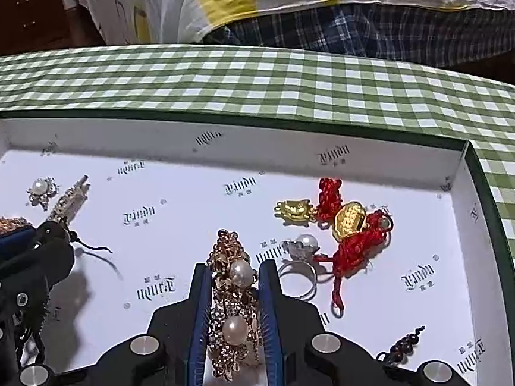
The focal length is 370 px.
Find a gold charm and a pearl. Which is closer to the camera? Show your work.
Gold charm: at (295, 211), depth ≈ 18.4 cm
Pearl: at (235, 326), depth ≈ 10.9 cm
Comparison: 10.9 < 18.4
Closer: pearl
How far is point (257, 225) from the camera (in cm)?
18.6
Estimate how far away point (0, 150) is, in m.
0.25
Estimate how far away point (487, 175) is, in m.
0.20
